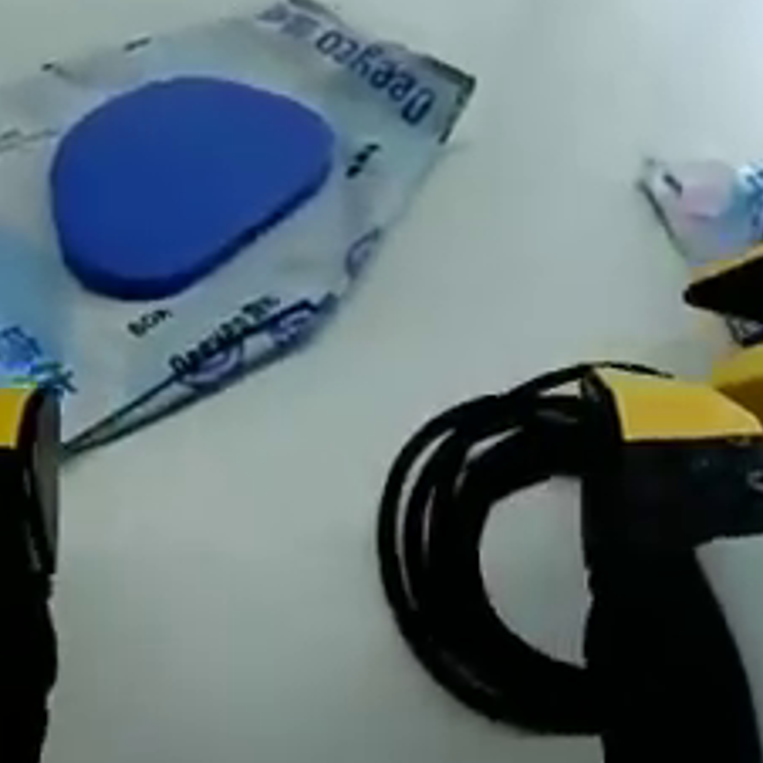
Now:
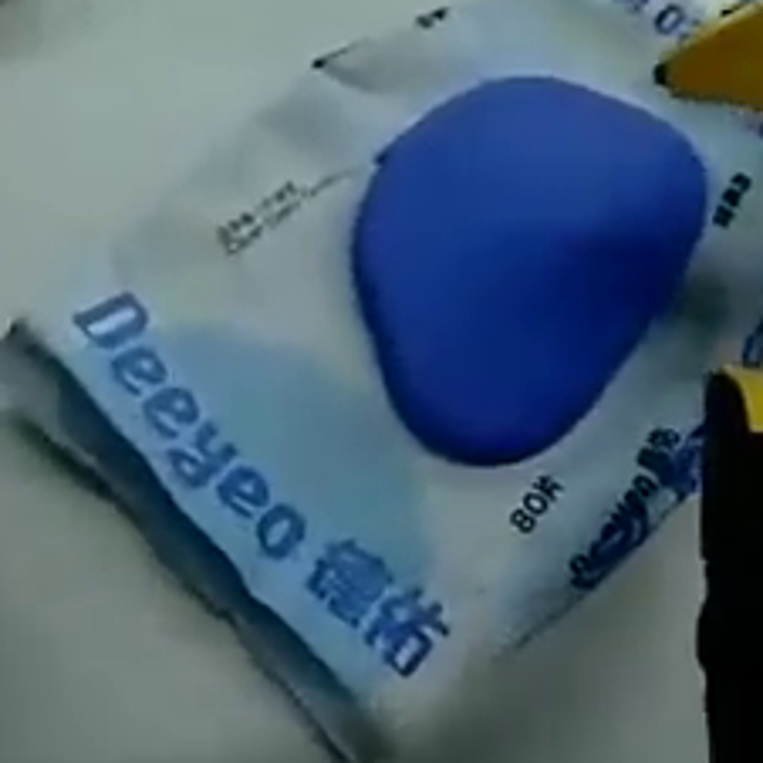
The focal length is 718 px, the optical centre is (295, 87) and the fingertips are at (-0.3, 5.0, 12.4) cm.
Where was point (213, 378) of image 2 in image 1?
out of view
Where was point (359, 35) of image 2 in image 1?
[82, 52]
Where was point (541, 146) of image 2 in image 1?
[201, 119]
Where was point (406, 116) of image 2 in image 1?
[103, 97]
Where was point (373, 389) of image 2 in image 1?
[51, 248]
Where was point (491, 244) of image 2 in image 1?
[144, 170]
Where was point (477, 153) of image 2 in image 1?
[151, 120]
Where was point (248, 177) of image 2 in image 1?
out of view
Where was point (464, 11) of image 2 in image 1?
[164, 40]
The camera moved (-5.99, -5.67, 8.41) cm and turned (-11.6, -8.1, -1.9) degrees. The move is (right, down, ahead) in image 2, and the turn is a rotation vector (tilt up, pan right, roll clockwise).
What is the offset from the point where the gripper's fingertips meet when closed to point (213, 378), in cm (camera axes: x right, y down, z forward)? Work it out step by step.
Match in image 1: out of view, so can't triangulate
Depth by eye: about 12.6 cm
Right of the camera: about -1.6 cm
Down from the camera: about 5.4 cm
From the fingertips = (right, down, depth) - fingertips = (-1.6, 5.4, 12.6) - (-0.3, 5.0, 12.4) = (-1.3, 0.4, 0.2) cm
Between the fingers? yes
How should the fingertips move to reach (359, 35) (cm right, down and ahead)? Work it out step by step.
Match in image 1: (82, 52)
Lens distortion: small
Without the rotation = (82, 52) rotated by (11.6, 8.1, 1.9) degrees = (188, -99)
Parallax in x = 188 - 359 = -171 px
Pixels from centre = 188 - 295 = -107 px
Depth = (focal length * move right - pixels from centre * move ahead) / parallax = (718 * (-5.99) - (-107) * 8.41) / (-171) = (-4300.82 - (-899.87)) / (-171) = -3400.95 / (-171) = 19.9 cm
Right of the camera = (x - centre x) * depth / focal length = (359 - 295) * 19.9 / 718 = 1.8 cm
Down from the camera = (y - centre y) * depth / focal length = (35 - 87) * 19.9 / 718 = -1.4 cm
From the fingertips = (right, down, depth) - fingertips = (1.8, -1.4, 19.9) - (-0.3, 5.0, 12.4) = (2.1, -6.4, 7.5) cm
Between the fingers? no
